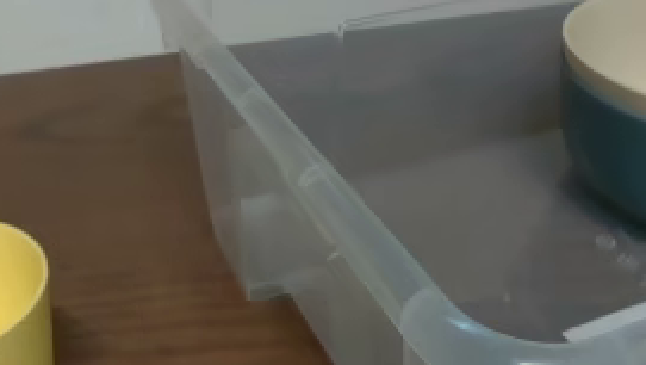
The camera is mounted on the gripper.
Input: How far away does the spot at (196,39) sit from the point where this was shot? Reply in plain English.
Output: Its depth is about 0.307 m.
Input: How far away does the spot at (127,323) sit from the point where this was shot? Reply in plain English.
Output: Its depth is about 0.350 m.
Input: How far away does the spot at (387,153) sit from the point where this was shot? Reply in plain English.
Output: Its depth is about 0.445 m.
Input: How far away does the spot at (225,170) sit from the point where this was shot? Reply in plain English.
Output: Its depth is about 0.338 m.
Input: How far away does the spot at (25,51) sit from the point where this was shot? Reply in plain English.
Output: Its depth is about 0.570 m.
Input: How far away does the spot at (34,56) sit from the point where this was shot? Reply in plain English.
Output: Its depth is about 0.574 m.
Input: does the spot at (597,132) exceed 0.2 m in distance from the camera
Output: Yes
Input: I'd like to know the distance between the spot at (25,51) and the spot at (597,132). Reply in plain English.
Output: Somewhere around 0.408 m.
